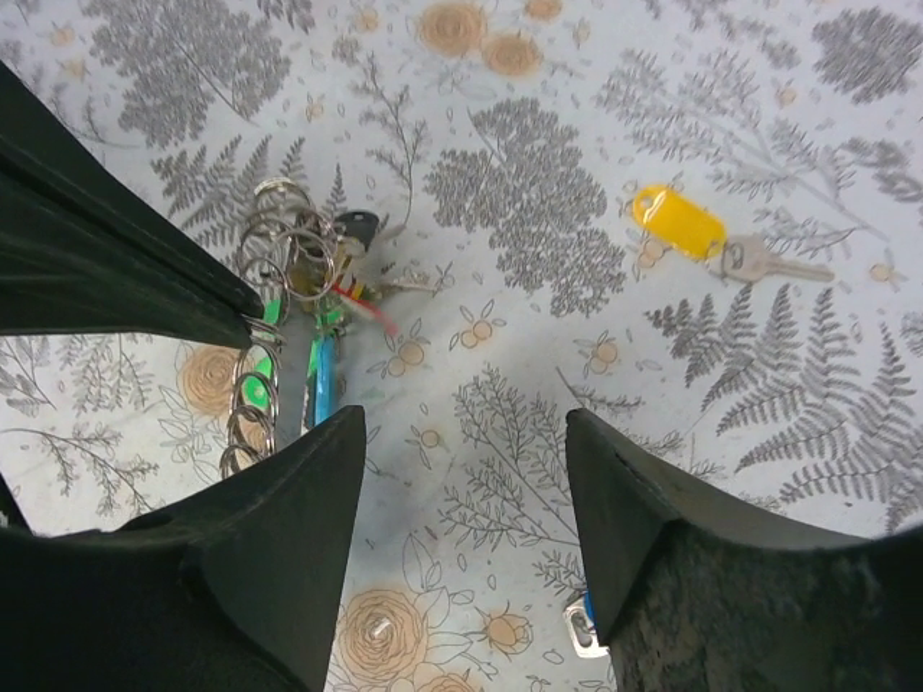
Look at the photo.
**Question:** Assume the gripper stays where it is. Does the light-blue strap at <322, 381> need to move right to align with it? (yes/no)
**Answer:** Yes

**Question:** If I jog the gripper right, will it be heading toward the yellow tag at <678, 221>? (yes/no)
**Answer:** Yes

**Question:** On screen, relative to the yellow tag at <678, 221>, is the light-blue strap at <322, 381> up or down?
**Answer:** Down

